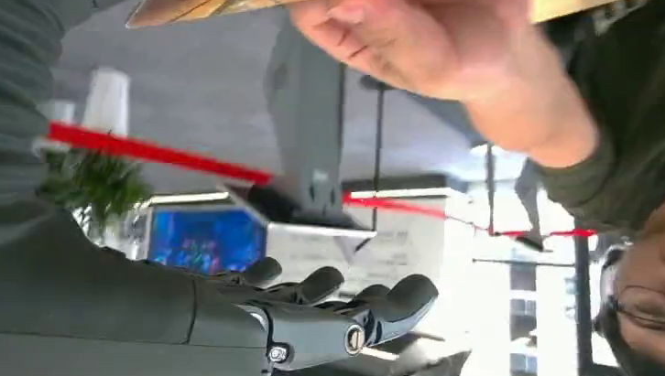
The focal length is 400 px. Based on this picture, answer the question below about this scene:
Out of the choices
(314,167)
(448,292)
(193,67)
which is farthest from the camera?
(448,292)

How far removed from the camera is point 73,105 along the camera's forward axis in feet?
10.643

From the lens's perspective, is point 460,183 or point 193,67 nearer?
point 193,67

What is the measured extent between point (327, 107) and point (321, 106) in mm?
26

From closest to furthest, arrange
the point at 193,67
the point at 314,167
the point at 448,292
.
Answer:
the point at 314,167 < the point at 193,67 < the point at 448,292

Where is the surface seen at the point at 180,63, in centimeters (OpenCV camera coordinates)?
(-95.6, -78.5, 245.3)

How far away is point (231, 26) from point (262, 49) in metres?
0.277

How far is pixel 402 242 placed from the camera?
5278mm

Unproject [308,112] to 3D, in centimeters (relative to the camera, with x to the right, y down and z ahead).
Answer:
(-8.3, -25.5, 133.4)

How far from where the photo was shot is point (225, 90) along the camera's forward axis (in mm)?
2871

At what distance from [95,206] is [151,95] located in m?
0.965

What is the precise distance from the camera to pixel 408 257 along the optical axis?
5190 millimetres

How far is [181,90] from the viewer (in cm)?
289.6

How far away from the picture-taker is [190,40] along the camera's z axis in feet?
7.152

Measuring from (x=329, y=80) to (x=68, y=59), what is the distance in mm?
2010

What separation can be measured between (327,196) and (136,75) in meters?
2.037

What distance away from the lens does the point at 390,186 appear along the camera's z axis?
5642mm

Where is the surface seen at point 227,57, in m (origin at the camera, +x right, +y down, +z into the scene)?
(-0.633, -0.788, 2.361)

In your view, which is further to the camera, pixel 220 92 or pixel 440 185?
pixel 440 185

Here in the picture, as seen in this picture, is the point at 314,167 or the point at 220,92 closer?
the point at 314,167

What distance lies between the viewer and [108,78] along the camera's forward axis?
260.3 cm

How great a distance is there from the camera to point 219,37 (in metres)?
2.127

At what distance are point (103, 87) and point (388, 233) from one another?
3.852 meters
